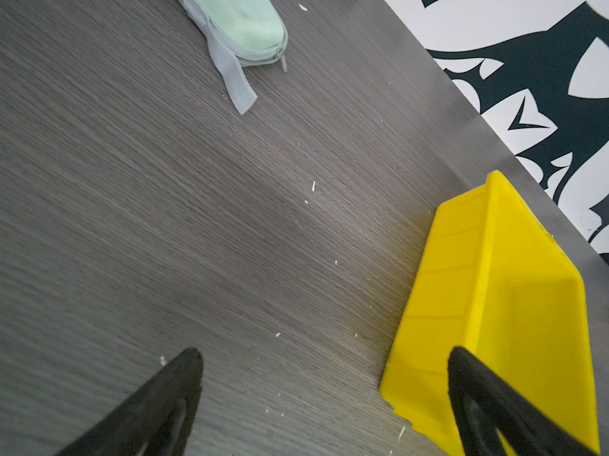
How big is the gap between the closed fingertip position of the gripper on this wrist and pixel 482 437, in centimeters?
5.5

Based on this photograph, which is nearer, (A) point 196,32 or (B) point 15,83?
(B) point 15,83

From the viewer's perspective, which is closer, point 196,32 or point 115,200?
point 115,200

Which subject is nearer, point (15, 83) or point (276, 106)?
point (15, 83)

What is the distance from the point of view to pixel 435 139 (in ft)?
1.20

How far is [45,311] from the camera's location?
0.13 m

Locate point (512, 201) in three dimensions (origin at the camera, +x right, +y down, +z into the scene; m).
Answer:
(0.224, -0.027, 0.261)

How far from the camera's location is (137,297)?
0.15 m

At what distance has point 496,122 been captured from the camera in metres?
0.51

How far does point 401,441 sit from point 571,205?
706 mm

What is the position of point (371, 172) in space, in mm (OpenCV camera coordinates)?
(74, -58, 276)

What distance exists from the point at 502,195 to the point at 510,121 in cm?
36.4

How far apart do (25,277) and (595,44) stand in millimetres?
718

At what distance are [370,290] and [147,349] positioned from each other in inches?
6.67

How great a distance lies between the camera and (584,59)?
393 mm

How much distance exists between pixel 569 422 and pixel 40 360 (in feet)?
1.23

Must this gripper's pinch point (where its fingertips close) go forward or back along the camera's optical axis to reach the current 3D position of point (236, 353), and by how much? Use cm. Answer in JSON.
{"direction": "forward", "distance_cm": 7.2}

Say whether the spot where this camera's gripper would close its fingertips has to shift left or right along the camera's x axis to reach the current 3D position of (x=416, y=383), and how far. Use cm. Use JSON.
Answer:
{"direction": "right", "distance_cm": 7.5}

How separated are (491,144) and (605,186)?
30.9 cm

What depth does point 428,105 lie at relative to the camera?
0.39 m

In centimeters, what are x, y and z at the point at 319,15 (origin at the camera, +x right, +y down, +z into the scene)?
(2.0, -24.8, 31.0)

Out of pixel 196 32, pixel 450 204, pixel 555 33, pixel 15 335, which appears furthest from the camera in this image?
pixel 555 33

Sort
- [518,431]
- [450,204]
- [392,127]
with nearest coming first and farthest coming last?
[518,431], [450,204], [392,127]

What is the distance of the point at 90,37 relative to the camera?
0.584 ft

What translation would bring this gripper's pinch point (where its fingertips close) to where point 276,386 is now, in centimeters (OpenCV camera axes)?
(-2.3, 5.0, 7.8)

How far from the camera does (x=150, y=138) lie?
178 mm

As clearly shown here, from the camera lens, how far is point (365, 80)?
319 mm
